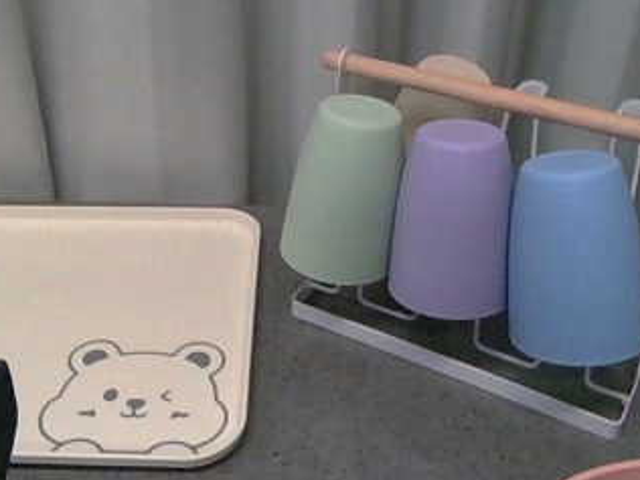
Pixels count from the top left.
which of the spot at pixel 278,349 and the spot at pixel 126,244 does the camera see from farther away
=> The spot at pixel 126,244.
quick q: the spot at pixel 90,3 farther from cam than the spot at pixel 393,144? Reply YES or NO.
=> YES.
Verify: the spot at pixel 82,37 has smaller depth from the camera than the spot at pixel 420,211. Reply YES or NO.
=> NO.
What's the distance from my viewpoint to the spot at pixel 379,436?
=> Around 19.5 inches.
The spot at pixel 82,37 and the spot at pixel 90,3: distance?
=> Around 1.2 inches.
